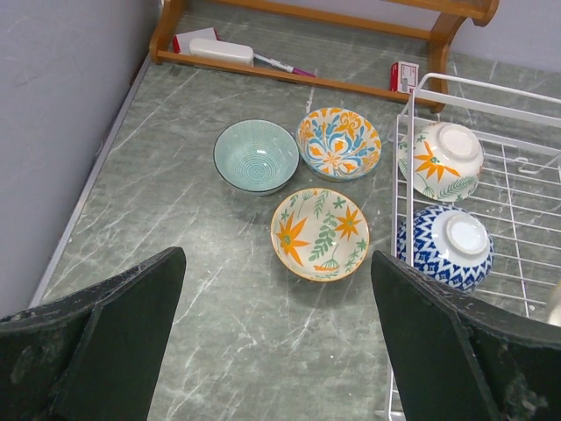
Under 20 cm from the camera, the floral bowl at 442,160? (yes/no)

no

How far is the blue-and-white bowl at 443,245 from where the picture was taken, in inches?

15.0 in

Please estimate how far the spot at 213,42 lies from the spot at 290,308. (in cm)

43.3 cm

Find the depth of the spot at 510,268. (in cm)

47.8 cm

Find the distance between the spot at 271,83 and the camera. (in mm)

580 mm

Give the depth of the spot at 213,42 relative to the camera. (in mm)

555 mm

